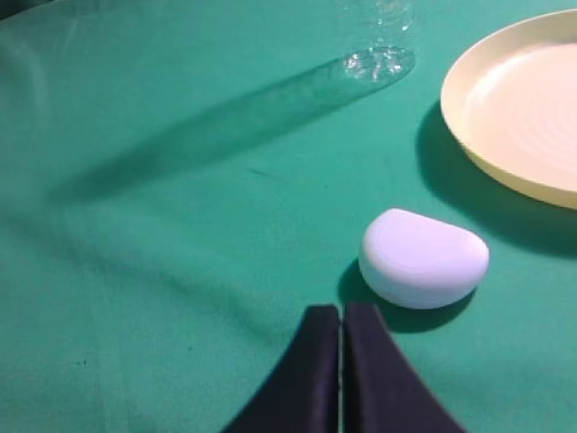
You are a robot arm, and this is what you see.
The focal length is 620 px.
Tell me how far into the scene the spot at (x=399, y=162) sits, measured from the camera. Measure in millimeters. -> 365 millimeters from the camera.
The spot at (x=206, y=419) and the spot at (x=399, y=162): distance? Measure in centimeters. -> About 17.9 centimeters.
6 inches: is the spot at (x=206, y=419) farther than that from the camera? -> yes
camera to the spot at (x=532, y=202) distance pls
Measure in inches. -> It's roughly 12.3 inches from the lens.
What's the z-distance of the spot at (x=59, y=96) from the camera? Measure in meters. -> It's about 0.541 meters away.
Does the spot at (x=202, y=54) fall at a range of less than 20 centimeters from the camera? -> no
